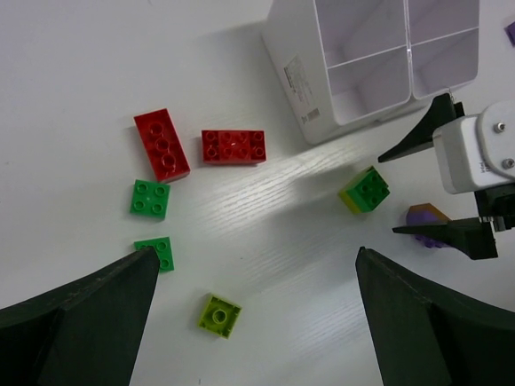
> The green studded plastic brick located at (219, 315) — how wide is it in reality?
31 mm
